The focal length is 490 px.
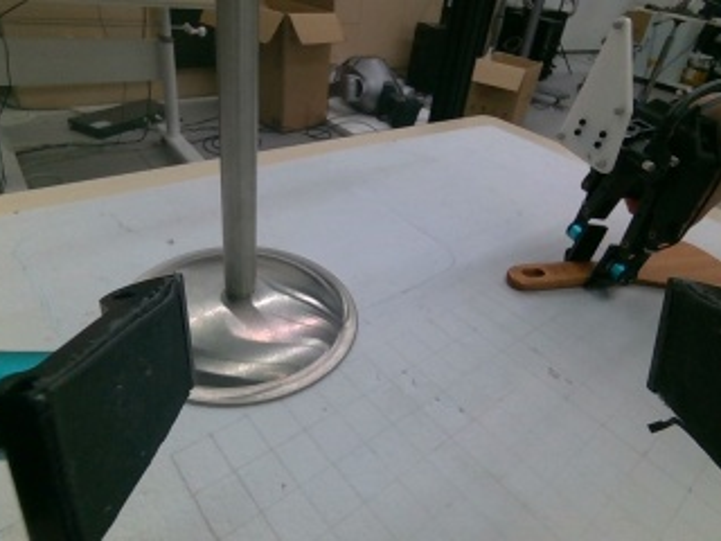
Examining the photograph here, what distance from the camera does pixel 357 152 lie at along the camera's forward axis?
56.7 cm

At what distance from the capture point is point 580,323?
352mm

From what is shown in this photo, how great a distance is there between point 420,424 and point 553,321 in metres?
0.148

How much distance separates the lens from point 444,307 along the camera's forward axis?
345 millimetres

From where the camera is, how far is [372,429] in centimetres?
25.1

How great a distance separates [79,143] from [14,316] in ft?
6.379

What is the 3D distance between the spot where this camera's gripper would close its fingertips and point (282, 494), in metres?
0.147

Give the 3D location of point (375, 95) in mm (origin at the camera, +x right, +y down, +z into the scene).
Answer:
(77, -885, 2467)

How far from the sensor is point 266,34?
199.6 centimetres

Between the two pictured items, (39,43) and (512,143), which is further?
(39,43)

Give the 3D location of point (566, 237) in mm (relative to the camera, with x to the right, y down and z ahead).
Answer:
(196, -31, 457)

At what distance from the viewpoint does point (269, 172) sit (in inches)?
19.32

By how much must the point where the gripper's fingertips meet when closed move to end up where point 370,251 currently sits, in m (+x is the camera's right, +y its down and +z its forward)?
(-0.004, -0.022, 0.280)

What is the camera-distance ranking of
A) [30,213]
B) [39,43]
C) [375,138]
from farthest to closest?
[39,43] > [375,138] > [30,213]

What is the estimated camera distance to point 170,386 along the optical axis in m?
0.080

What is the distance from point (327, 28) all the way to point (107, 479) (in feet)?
7.309

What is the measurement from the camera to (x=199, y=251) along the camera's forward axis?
1.146ft

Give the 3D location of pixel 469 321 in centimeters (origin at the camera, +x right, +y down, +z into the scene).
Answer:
(7.6, 3.5, 33.5)

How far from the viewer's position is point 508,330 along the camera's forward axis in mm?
333

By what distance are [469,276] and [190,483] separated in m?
0.248

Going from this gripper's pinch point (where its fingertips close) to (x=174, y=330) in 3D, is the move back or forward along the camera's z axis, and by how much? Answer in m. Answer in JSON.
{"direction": "back", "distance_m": 0.030}

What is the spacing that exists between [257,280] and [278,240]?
0.069m

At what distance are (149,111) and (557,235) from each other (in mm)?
2107

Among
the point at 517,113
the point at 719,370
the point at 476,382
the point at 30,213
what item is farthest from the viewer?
the point at 517,113

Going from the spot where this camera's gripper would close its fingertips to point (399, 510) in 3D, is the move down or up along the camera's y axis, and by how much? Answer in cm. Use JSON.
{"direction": "down", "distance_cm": 10.1}

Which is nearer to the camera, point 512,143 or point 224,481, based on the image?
point 224,481

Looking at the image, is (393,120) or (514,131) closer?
(514,131)
